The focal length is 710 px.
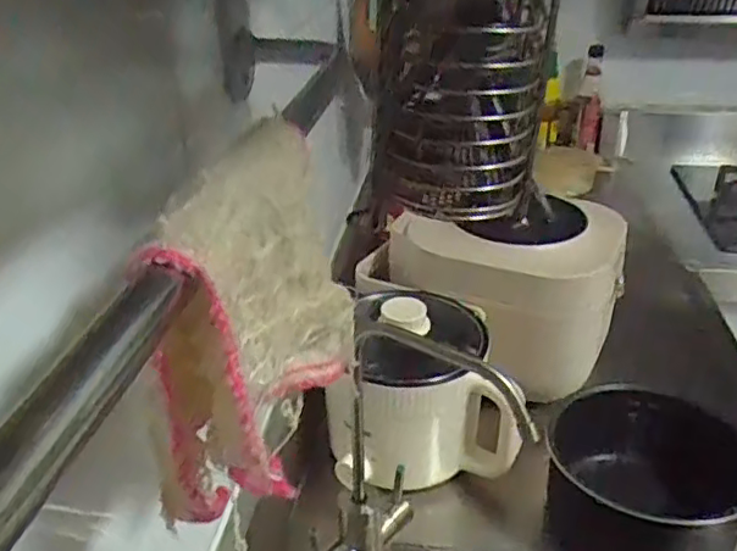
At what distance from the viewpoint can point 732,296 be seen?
112.1 cm

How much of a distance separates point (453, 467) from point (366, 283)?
0.230 meters

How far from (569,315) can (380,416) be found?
23.4 cm

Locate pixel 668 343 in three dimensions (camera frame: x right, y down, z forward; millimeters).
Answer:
(539, 122, 1274)

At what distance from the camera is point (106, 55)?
412mm

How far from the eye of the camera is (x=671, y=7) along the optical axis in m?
1.262

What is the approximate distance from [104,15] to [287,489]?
0.304 metres

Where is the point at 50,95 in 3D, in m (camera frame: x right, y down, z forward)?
(-0.184, -0.104, 0.411)

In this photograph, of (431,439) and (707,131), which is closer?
(431,439)

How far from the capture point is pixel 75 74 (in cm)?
41.4

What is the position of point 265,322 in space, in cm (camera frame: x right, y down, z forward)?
(-3.8, 1.7, 26.3)

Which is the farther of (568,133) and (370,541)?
(568,133)

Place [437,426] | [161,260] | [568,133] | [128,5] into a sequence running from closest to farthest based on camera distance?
1. [161,260]
2. [128,5]
3. [437,426]
4. [568,133]

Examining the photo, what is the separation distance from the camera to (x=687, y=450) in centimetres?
72.0

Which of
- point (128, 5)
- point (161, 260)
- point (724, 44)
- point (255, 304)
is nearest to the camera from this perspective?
point (161, 260)

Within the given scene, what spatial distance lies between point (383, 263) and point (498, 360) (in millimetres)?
170

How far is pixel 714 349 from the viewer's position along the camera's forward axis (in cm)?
126.5

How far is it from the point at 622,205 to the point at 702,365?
0.395 metres

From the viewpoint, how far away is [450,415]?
66.6 centimetres

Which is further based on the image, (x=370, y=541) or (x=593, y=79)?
(x=593, y=79)

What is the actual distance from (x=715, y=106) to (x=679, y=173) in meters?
0.191

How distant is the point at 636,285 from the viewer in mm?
1242

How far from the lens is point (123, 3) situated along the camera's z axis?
39.4 cm
